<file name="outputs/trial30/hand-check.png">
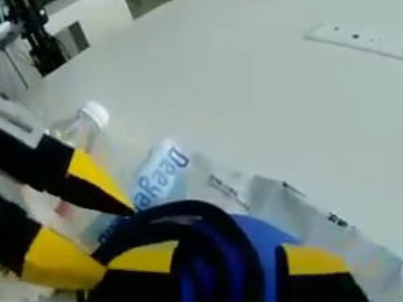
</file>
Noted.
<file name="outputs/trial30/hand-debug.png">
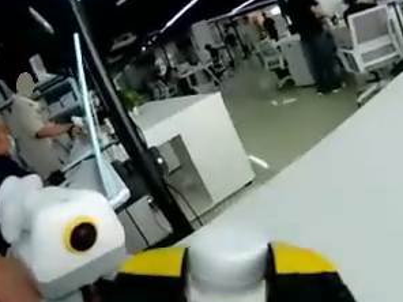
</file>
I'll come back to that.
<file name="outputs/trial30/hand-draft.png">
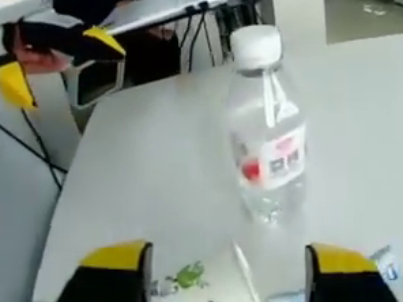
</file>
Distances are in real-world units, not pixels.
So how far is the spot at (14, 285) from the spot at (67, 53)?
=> about 269 millimetres
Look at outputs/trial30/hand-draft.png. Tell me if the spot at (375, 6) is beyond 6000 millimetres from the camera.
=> nope
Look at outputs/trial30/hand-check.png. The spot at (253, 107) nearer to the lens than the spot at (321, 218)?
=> nope
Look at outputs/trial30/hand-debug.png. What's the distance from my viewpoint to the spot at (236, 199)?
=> about 2092 millimetres
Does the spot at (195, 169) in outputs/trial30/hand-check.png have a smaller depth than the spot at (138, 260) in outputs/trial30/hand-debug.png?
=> nope
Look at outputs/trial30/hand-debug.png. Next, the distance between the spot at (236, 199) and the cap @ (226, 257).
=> about 2026 millimetres
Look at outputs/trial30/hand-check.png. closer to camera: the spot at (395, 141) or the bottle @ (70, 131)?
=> the spot at (395, 141)
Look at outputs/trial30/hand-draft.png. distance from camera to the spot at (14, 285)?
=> about 255 millimetres
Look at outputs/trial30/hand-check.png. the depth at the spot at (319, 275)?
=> about 69 millimetres
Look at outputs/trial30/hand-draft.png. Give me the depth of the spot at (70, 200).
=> about 351 millimetres
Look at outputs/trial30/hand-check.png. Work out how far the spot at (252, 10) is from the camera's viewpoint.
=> about 443 millimetres
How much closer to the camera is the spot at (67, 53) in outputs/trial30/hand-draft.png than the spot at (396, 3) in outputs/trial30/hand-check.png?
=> 86 millimetres
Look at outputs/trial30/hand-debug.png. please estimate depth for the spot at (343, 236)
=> about 344 millimetres
